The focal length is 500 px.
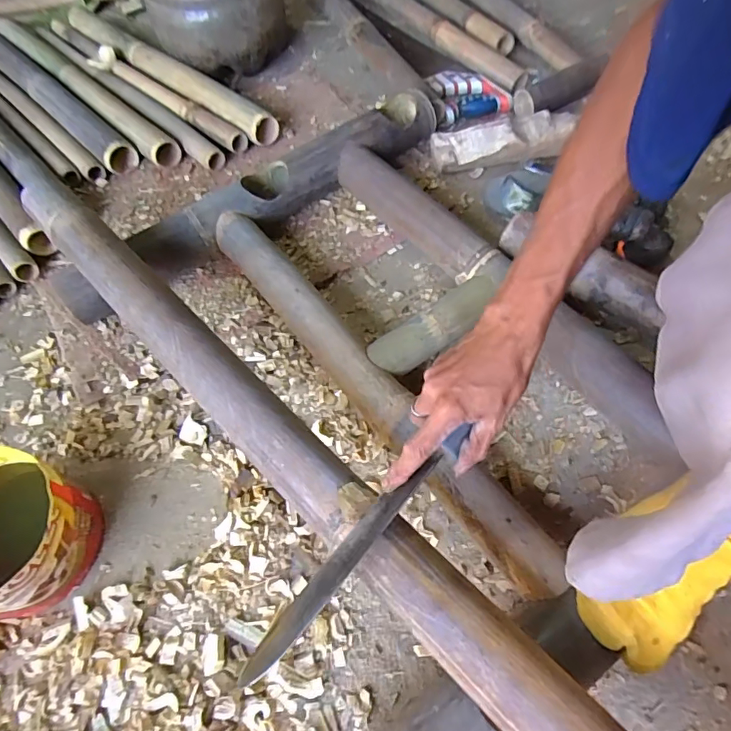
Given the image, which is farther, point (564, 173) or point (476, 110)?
point (476, 110)

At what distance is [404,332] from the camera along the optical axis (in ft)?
1.856

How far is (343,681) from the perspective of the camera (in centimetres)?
46.3

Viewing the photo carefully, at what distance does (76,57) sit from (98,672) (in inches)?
41.87

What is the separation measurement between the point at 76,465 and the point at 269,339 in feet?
0.868

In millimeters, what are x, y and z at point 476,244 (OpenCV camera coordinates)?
(134, -147, 603)

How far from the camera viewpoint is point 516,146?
718mm

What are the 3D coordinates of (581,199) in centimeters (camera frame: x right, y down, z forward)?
(15.3, -11.8, 35.2)

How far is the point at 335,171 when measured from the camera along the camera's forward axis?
2.329 feet

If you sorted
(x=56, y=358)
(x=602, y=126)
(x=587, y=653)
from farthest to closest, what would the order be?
(x=56, y=358) > (x=587, y=653) > (x=602, y=126)

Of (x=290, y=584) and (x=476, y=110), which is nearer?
(x=290, y=584)

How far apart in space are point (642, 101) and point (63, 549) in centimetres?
59.2

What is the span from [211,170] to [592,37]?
0.698 metres

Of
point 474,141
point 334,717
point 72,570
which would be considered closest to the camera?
point 334,717

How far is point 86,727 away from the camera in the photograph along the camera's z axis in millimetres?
451

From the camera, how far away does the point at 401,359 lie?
0.559 m

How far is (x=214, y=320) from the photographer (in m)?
0.668

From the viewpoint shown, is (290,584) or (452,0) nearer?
(290,584)

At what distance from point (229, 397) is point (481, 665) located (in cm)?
29.2

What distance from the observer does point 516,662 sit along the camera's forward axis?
34.7cm

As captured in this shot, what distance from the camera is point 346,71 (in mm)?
910

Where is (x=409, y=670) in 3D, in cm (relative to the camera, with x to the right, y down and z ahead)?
(4.1, 28.2, 46.5)

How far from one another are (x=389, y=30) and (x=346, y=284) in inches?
23.48
